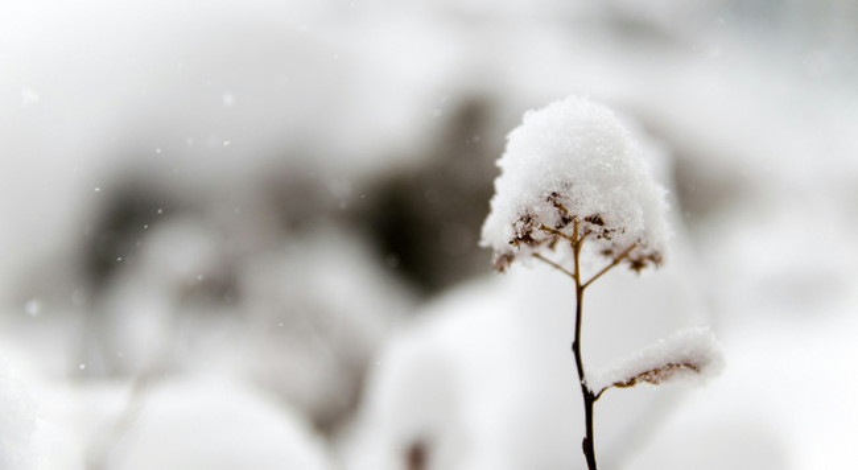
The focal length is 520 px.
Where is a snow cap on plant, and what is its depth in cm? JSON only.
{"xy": [574, 188], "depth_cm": 15.0}
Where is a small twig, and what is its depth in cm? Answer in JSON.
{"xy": [610, 266], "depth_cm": 17.4}
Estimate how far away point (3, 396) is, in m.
0.172
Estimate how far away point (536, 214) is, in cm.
14.8
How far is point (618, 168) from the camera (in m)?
0.157
